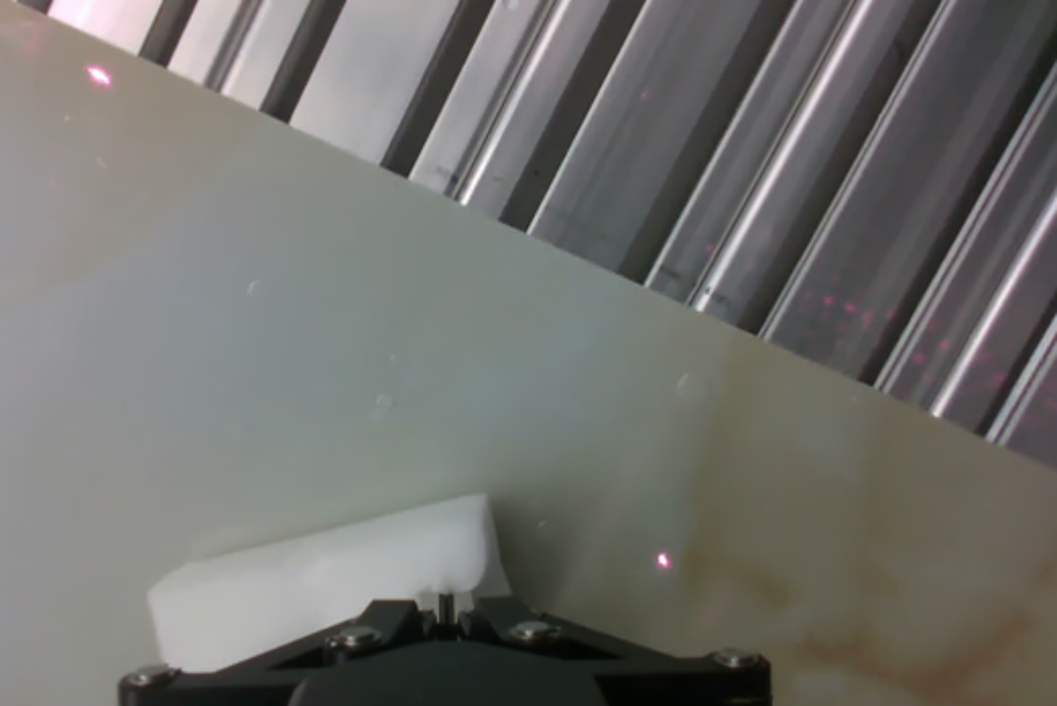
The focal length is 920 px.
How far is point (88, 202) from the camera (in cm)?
28.0
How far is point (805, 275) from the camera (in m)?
0.28
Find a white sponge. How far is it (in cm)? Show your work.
Location: (249, 599)
Opposite edges: (154, 628), (496, 545)
Span in pixels = √((496 - 154)² + (628 - 545)²) = 352 px
Physical span ≈ 10.2 cm
Depth = focal length × physical span / span in pixels = 920 × 10.2 / 352 = 26.7 cm
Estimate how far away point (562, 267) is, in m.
0.28
